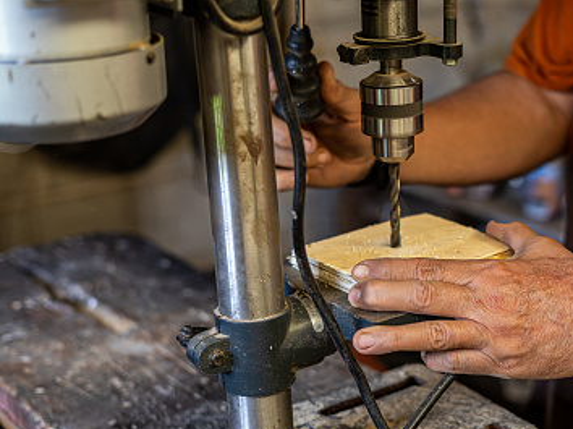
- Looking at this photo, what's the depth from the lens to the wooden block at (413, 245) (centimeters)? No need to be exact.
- 99 centimeters
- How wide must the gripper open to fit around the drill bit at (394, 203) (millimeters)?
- 7 millimeters
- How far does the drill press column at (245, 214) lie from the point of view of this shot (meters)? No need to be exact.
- 0.86 meters
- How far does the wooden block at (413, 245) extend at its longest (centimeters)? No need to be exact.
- 16 centimeters
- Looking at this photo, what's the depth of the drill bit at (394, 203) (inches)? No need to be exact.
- 38 inches
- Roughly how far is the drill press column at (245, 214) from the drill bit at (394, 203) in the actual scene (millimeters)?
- 140 millimeters
